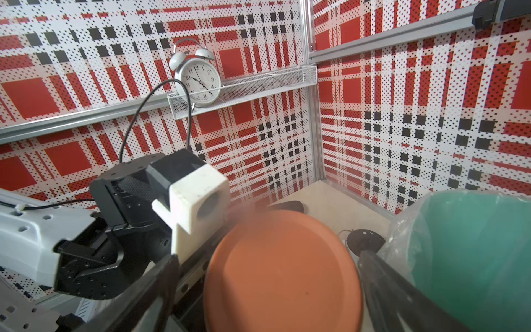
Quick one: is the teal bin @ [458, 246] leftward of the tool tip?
no
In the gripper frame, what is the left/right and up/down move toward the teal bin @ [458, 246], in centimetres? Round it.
right by 25 cm, then down by 11 cm
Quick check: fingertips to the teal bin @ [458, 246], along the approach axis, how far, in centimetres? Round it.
11 cm
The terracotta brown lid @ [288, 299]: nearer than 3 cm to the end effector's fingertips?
yes
